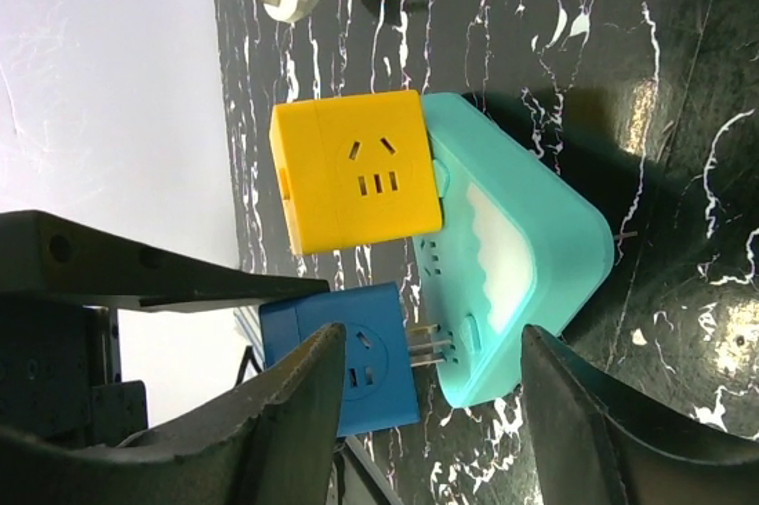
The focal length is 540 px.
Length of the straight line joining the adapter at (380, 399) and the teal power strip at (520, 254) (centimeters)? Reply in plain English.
The adapter at (380, 399) and the teal power strip at (520, 254) sit about 9.0 centimeters from each other.
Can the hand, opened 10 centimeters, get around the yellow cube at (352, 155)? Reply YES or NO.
YES
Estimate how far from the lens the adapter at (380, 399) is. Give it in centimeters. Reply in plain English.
The adapter at (380, 399) is at a depth of 22.0 centimeters.
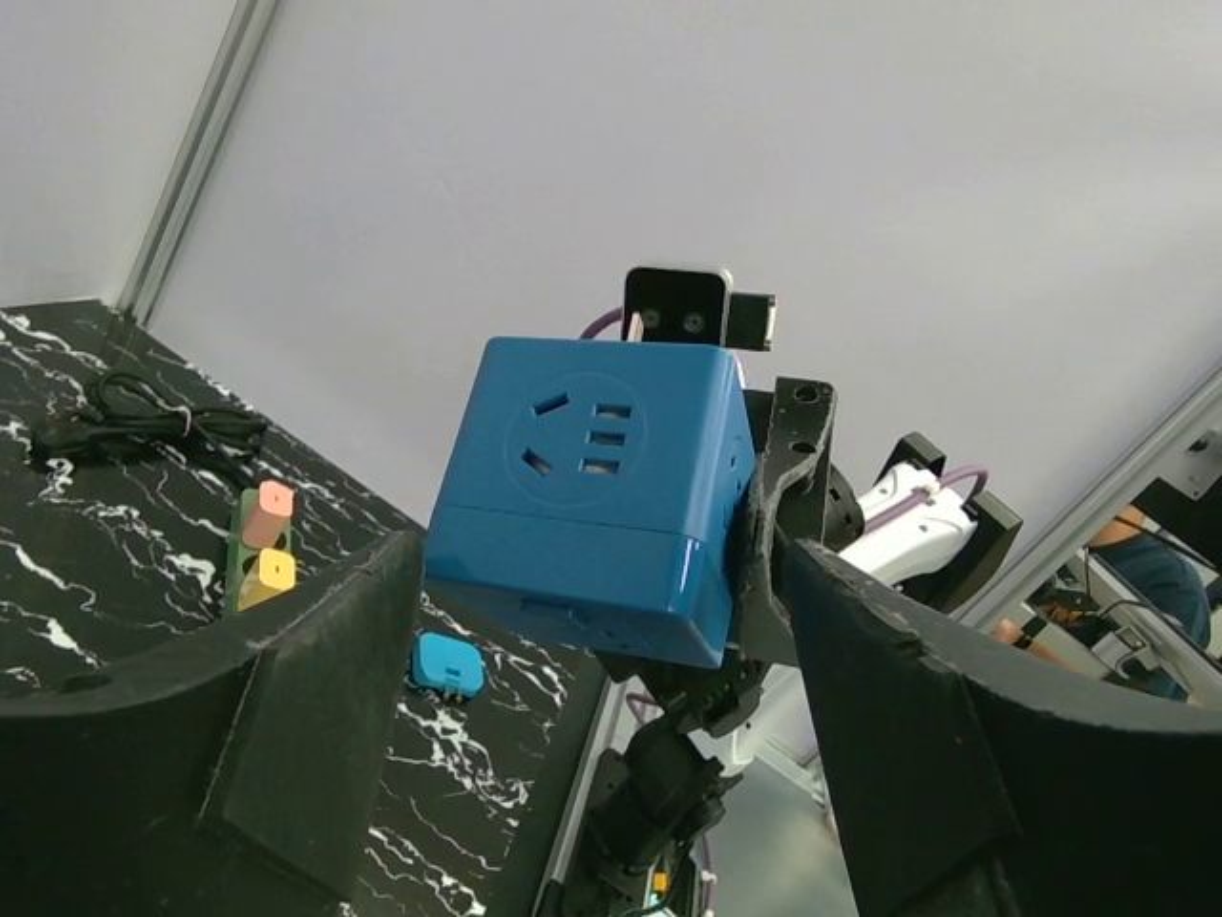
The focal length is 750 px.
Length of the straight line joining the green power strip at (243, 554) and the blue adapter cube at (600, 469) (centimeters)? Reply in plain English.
The green power strip at (243, 554) and the blue adapter cube at (600, 469) sit about 58.6 centimeters from each other.
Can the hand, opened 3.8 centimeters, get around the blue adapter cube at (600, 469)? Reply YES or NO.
NO
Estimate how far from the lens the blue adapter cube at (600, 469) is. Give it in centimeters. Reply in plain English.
The blue adapter cube at (600, 469) is at a depth of 15.1 centimeters.
